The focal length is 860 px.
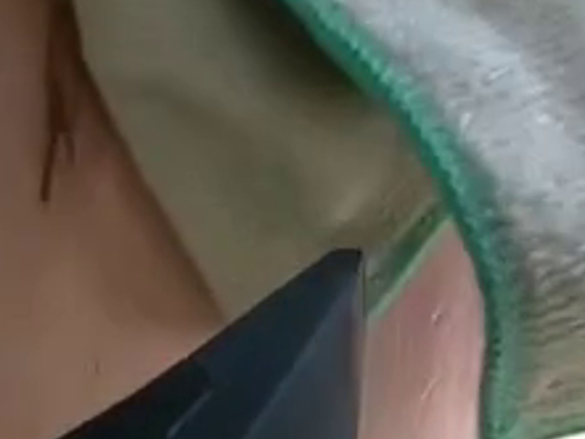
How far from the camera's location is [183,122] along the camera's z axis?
14.1cm

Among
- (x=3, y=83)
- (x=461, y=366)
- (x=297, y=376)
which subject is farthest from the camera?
(x=461, y=366)

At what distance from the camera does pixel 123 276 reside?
0.141 metres

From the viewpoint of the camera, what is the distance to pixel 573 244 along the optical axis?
123mm

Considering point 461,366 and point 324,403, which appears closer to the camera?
point 324,403

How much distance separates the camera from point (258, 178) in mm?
146

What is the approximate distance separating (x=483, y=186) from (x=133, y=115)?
0.184 feet

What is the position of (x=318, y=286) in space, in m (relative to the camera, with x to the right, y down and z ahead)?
(0.003, 0.007, 0.094)

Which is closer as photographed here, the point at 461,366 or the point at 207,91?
the point at 207,91

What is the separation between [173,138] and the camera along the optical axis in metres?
0.142

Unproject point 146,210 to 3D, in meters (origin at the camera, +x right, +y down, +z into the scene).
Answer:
(-0.023, -0.002, 0.143)

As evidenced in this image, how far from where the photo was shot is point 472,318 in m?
0.189

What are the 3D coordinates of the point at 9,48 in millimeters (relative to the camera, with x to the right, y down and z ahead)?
(-40, -25, 130)

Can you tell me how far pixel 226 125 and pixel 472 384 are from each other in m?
0.086

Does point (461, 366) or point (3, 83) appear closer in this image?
point (3, 83)

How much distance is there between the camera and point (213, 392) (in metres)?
0.072

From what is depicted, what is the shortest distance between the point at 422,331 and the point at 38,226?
0.082 m

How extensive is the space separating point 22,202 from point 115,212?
1.4cm

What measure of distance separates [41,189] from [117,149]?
1.3 cm

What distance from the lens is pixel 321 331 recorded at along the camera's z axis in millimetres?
82

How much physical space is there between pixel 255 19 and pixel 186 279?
1.74 inches

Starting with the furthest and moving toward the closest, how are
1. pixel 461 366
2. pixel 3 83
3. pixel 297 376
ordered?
pixel 461 366
pixel 3 83
pixel 297 376

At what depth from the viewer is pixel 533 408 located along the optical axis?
125mm
